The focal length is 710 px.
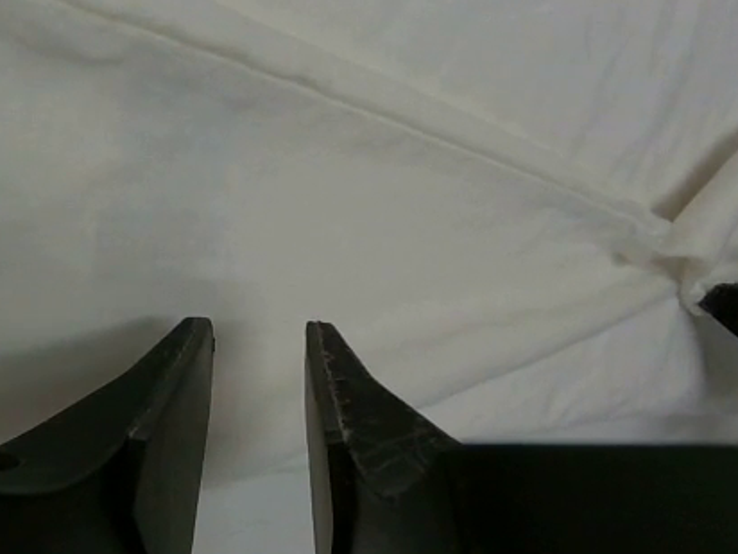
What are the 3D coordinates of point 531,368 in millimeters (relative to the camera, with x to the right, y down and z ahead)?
(62, 35, 282)

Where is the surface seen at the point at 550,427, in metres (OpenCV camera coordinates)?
(0.075, 0.063, 0.308)

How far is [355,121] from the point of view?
18.5 cm

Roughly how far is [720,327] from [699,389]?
0.037 meters

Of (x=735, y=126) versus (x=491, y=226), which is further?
(x=735, y=126)

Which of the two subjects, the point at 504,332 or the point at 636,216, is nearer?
the point at 504,332

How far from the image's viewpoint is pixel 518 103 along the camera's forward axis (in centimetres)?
23.0

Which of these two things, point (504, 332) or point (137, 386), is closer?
point (137, 386)

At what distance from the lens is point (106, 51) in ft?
0.439

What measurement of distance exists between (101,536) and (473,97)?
0.588 feet

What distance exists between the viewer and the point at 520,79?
22.8 cm

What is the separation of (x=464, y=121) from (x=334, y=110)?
0.171 feet

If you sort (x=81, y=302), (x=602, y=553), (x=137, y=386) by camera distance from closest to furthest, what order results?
1. (x=602, y=553)
2. (x=137, y=386)
3. (x=81, y=302)

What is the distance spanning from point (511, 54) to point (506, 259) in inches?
2.70

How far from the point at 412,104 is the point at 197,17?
71 millimetres

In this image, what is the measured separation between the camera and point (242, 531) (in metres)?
0.199

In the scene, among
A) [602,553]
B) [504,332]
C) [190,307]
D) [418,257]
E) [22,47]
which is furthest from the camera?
[504,332]

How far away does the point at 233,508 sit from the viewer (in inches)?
7.63

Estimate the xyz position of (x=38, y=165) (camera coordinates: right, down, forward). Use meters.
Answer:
(-0.065, -0.022, 0.131)

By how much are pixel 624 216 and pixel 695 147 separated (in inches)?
2.29

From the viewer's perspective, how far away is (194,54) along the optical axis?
147mm

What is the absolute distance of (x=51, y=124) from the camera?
0.130m

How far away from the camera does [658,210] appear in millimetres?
318
